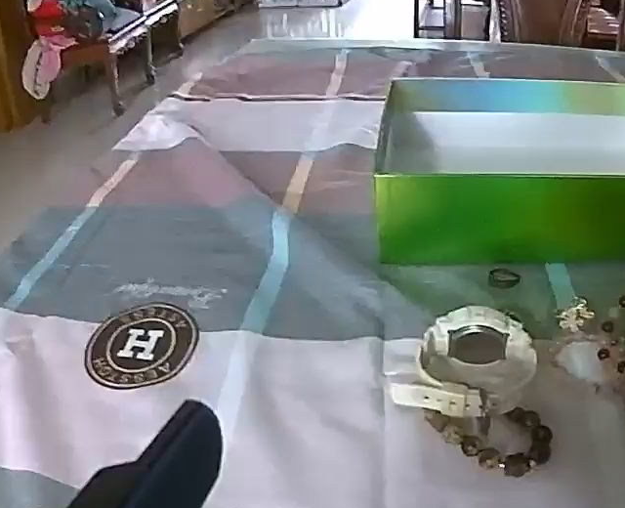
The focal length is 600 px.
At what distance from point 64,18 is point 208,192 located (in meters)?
2.810

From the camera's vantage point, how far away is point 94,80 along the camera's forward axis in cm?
358.3

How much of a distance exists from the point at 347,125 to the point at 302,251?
24.1 cm

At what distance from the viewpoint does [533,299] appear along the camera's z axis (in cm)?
37.8

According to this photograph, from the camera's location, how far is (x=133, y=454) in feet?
1.025

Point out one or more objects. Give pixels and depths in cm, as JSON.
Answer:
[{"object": "empty green box", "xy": [552, 210], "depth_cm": 38.0}]

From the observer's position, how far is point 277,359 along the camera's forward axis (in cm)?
36.4

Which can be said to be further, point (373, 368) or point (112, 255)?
point (112, 255)

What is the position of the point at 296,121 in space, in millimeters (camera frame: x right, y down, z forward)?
(-21, -148, 671)

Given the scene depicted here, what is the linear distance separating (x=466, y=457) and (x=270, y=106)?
52.6 centimetres

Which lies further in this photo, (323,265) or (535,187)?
(323,265)

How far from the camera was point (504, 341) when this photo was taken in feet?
1.052

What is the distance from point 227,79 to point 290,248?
1.464 feet

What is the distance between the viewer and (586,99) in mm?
526

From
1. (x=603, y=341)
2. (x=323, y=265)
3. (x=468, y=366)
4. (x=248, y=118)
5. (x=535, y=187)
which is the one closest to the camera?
(x=468, y=366)

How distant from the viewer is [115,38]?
2.960m

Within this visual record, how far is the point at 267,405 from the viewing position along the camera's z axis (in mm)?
333

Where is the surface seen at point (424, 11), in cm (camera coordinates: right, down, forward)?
(66.8, -156.3, 360.2)
